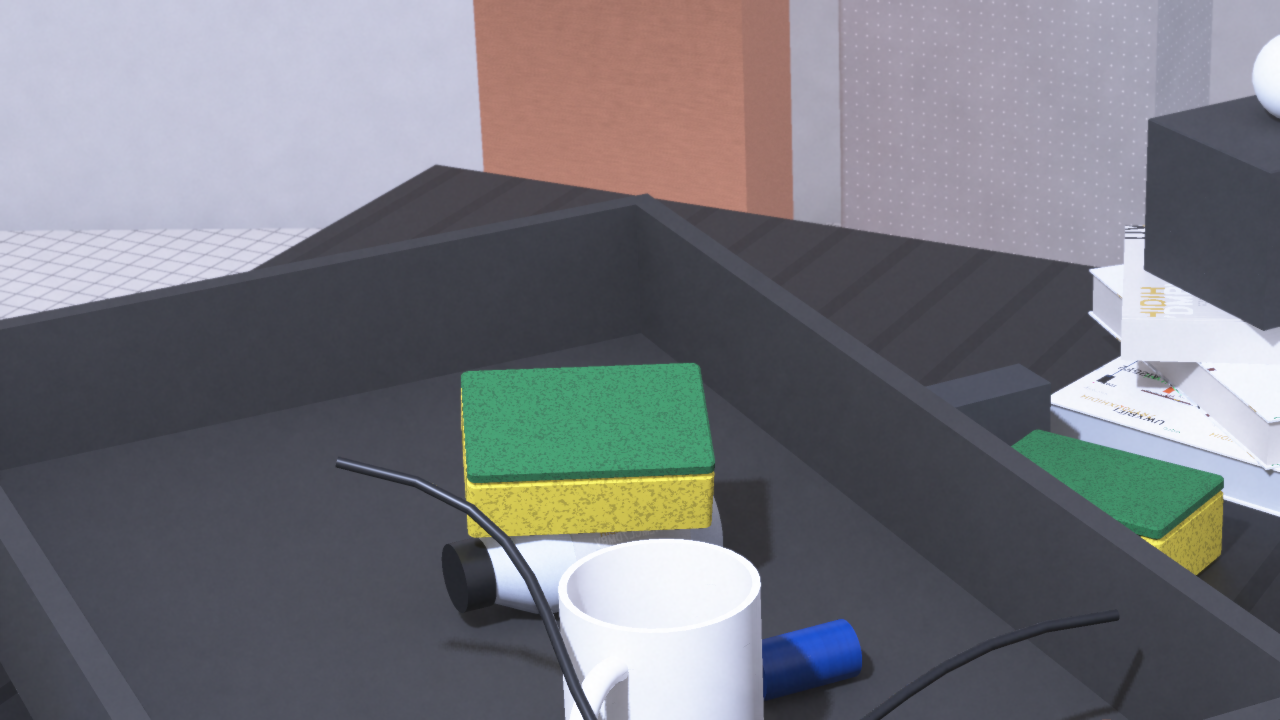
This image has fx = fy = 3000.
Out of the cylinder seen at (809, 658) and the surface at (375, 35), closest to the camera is the cylinder seen at (809, 658).
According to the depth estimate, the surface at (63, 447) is 1.46m from the camera.
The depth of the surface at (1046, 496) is 1.22m.
